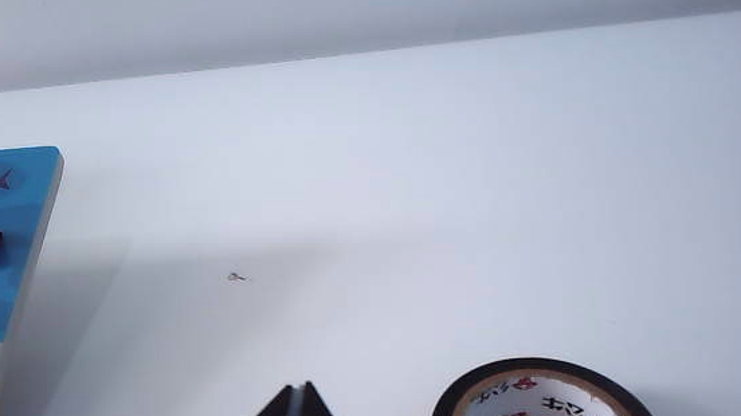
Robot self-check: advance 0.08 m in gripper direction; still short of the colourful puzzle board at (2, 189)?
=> Yes
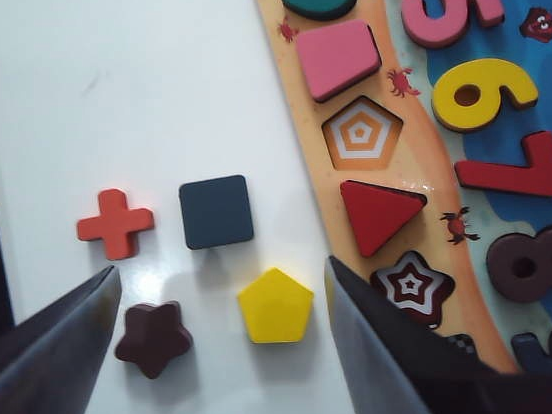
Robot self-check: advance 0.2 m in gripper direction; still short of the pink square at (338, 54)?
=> No
